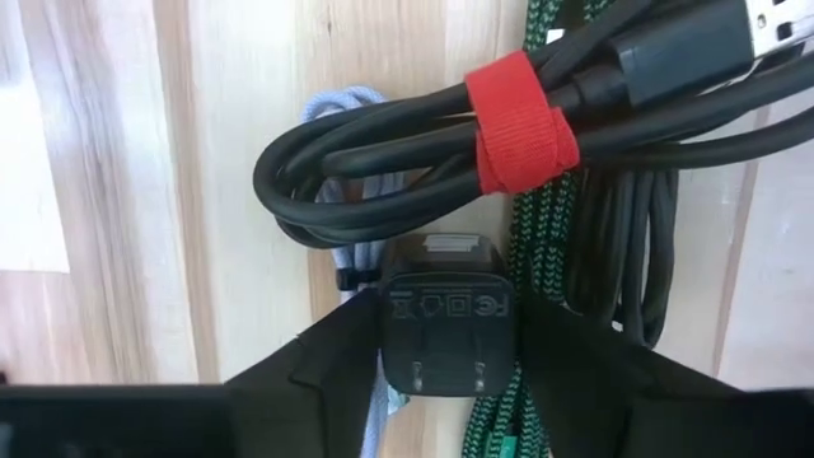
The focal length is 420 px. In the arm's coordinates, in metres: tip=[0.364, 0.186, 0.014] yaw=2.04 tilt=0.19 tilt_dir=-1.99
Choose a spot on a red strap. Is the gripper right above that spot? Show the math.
Red strap: pixel (522, 108)
Where the gripper would land: (448, 303)
Gap right in the image ≈ 0.013 m
Gap up in the image ≈ 0.047 m
Image right, in the arm's axes = (cos(yaw), sin(yaw)) = (cos(2.04), sin(2.04)) = (-0.452, 0.892)
Image up, in the arm's axes = (-sin(yaw), cos(yaw)) = (-0.892, -0.452)
Move = gap right × image right + gap up × image up = 0.013 × (-0.452, 0.892) + 0.047 × (-0.892, -0.452) = (-0.048, -0.010) m
New position = tip + move = (0.364, 0.186) + (-0.048, -0.010) = (0.316, 0.176) m
Length of the move = √((-0.048)² + (-0.010)²) = 0.049 m
Lined up (within 0.02 m)? 0.049 ≥ 0.02, so no
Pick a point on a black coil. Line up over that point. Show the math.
Black coil: pixel (420, 140)
Where the gripper would land: (448, 303)
Gap right in the image ≈ -0.006 m
Gap up in the image ≈ 0.041 m
Image right, in the arm's axes = (cos(yaw), sin(yaw)) = (cos(2.04), sin(2.04)) = (-0.452, 0.892)
Image up, in the arm's axes = (-sin(yaw), cos(yaw)) = (-0.892, -0.452)
Move = gap right × image right + gap up × image up = -0.006 × (-0.452, 0.892) + 0.041 × (-0.892, -0.452) = (-0.034, -0.024) m
New position = tip + move = (0.364, 0.186) + (-0.034, -0.024) = (0.330, 0.162) m
Length of the move = √((-0.034)² + (-0.024)²) = 0.042 m
Already lined up (within 0.02 m)? 0.042 ≥ 0.02, so no
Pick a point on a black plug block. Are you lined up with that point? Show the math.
Black plug block: pixel (448, 305)
Where the gripper would land: (448, 303)
Gap right in the image ≈ 0.000 m
Gap up in the image ≈ 0.005 m
Image right, in the arm's axes = (cos(yaw), sin(yaw)) = (cos(2.04), sin(2.04)) = (-0.452, 0.892)
Image up, in the arm's axes = (-sin(yaw), cos(yaw)) = (-0.892, -0.452)
Move = gap right × image right + gap up × image up = 0.000 × (-0.452, 0.892) + 0.005 × (-0.892, -0.452) = (-0.004, -0.002) m
New position = tip + move = (0.364, 0.186) + (-0.004, -0.002) = (0.360, 0.184) m
Length of the move = √((-0.004)² + (-0.002)²) = 0.004 m
Lined up (within 0.02 m)? 0.004 < 0.02, so yes
